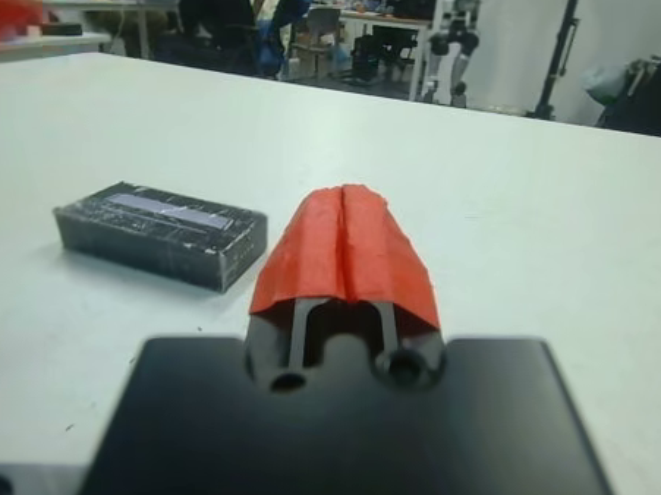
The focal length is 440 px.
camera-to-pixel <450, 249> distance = 29.2 centimeters
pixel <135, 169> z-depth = 37.9 centimeters
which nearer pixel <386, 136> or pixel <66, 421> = Pixel <66, 421>
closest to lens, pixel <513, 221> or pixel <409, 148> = Pixel <513, 221>
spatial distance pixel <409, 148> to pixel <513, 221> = 17.1 centimeters
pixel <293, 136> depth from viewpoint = 48.3 centimeters
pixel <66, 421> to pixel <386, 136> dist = 42.2 centimeters
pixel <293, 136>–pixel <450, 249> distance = 25.8 centimeters
